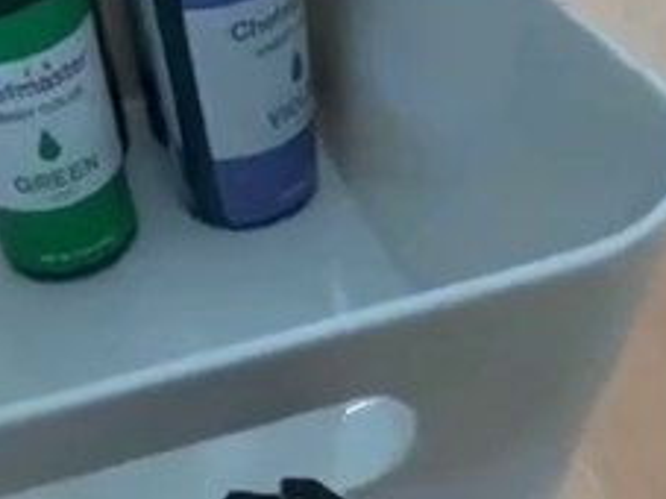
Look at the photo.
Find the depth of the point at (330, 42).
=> 22.8 cm
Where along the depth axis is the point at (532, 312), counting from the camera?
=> 10.6 cm
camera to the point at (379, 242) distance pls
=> 22.2 cm
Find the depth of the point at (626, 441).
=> 18.3 cm
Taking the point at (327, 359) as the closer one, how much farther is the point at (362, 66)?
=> 11.5 cm
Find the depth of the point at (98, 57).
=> 20.2 cm
